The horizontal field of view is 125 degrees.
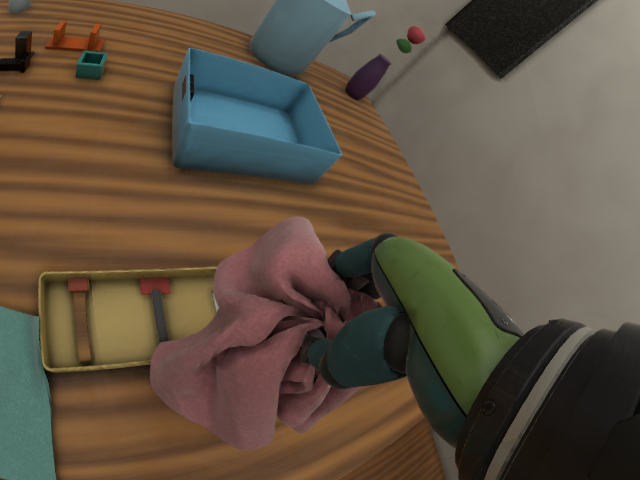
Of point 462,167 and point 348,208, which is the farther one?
point 462,167

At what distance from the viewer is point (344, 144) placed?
0.79m

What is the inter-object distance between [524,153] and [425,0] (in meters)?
0.95

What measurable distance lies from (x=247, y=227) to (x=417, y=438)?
1.60m

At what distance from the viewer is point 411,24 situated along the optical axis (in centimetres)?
125.7

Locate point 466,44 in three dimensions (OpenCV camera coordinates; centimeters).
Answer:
(81.4, -108.6, 123.1)

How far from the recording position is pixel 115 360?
0.26 meters

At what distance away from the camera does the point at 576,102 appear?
2.800 feet

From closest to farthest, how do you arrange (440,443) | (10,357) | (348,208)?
(10,357) < (348,208) < (440,443)

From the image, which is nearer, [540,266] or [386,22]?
[540,266]

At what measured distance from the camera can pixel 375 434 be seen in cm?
40.6

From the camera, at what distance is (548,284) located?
1017mm

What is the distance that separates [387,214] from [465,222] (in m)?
0.82

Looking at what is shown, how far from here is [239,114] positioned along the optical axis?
1.912 feet

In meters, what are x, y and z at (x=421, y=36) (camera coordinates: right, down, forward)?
(0.357, -0.716, 0.815)

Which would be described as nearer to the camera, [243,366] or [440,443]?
[243,366]

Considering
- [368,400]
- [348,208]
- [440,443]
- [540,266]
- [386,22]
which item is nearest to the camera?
[368,400]

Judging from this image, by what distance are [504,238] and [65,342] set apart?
1.51 meters

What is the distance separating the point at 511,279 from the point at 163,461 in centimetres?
142.0

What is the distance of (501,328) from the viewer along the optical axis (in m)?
0.07

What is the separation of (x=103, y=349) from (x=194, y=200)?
0.26m

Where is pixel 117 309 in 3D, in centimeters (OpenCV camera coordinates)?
(-24.1, 8.3, 28.4)

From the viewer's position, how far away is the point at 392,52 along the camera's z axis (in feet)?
4.69
